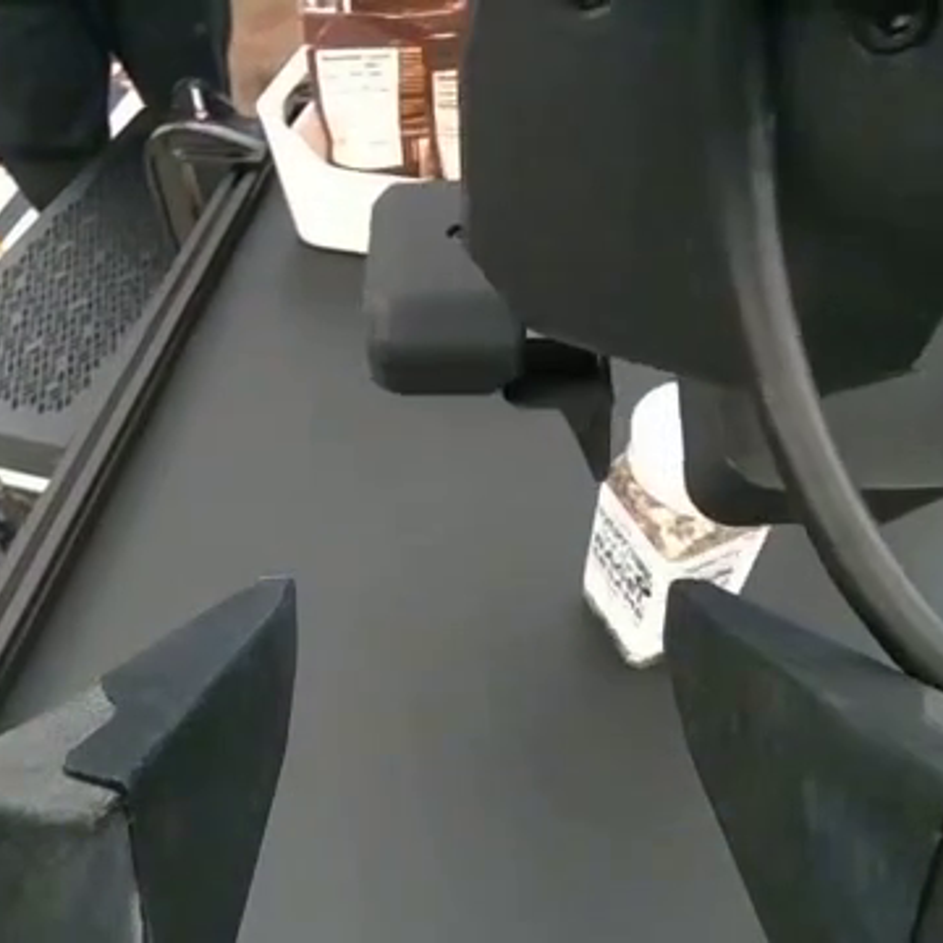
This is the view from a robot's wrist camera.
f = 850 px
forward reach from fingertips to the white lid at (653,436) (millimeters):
153
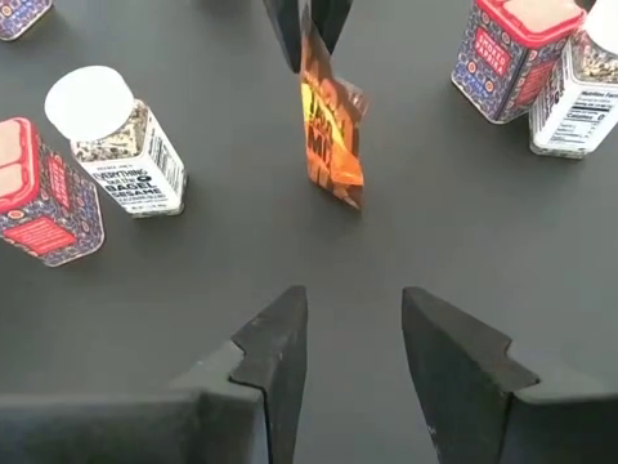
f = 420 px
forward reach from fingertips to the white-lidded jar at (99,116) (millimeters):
135
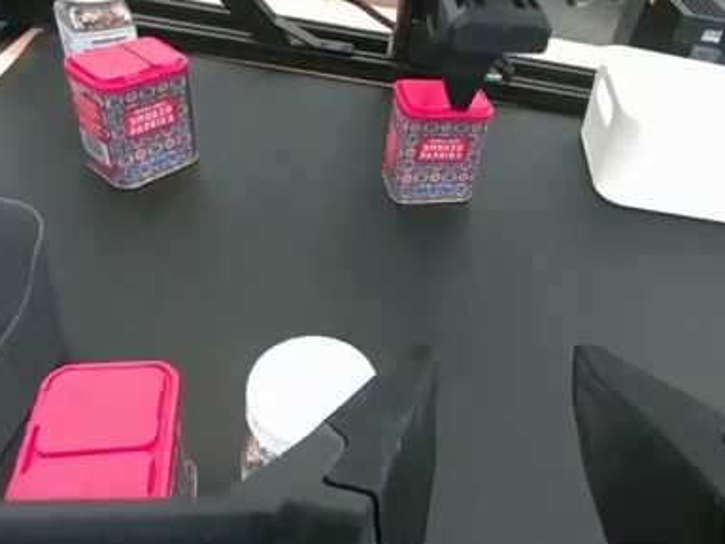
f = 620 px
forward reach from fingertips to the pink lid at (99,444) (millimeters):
77
